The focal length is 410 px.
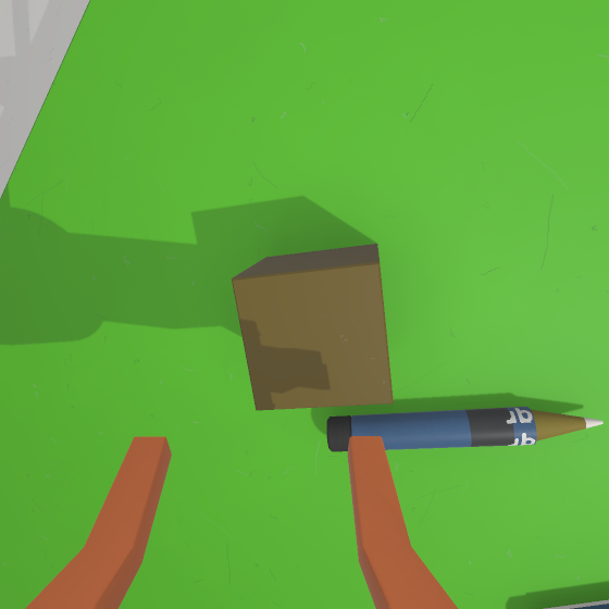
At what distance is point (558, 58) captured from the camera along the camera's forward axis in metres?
0.15

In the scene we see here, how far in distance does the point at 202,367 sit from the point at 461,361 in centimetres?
12.1

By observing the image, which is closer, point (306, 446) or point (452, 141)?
point (452, 141)

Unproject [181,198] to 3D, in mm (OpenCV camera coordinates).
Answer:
(-54, -47, 182)

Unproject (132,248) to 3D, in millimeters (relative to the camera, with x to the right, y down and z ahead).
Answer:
(-80, -26, 192)

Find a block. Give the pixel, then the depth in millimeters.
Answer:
[315,328], 136 millimeters

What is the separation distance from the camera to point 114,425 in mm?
220

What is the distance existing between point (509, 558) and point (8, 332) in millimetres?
278

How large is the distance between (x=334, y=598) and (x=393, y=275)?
0.599 ft

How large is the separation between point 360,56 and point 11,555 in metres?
0.34

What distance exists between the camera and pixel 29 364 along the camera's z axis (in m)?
0.22

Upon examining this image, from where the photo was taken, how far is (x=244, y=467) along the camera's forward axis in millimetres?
214

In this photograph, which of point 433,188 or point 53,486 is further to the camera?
point 53,486

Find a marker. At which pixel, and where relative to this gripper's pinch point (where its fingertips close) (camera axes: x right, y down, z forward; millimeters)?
(455, 427), offset (76, 14, 63)

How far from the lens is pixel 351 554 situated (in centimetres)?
21.8

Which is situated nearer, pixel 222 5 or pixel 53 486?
pixel 222 5

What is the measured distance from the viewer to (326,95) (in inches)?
6.38

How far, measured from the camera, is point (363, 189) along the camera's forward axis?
16.9 cm

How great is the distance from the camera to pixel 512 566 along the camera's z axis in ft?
0.67
